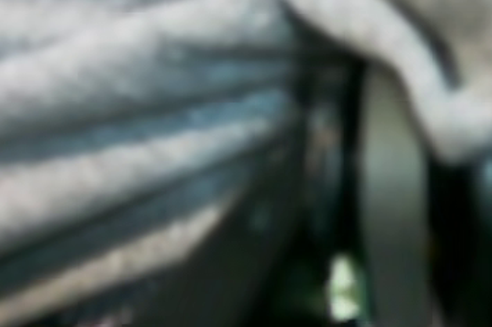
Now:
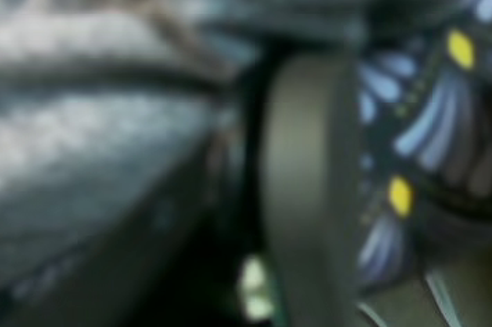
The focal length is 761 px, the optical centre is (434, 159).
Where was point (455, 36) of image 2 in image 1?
out of view
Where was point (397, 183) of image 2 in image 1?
out of view
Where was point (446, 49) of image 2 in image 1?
out of view
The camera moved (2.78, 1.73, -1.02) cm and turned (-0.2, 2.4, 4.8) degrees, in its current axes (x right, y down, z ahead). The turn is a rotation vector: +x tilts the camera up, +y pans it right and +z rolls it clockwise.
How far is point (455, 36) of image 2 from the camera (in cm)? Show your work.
In image 1: out of view, so can't triangulate
Depth ≈ 12.1 cm
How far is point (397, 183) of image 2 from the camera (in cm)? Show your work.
In image 1: out of view, so can't triangulate
Depth ≈ 12.3 cm
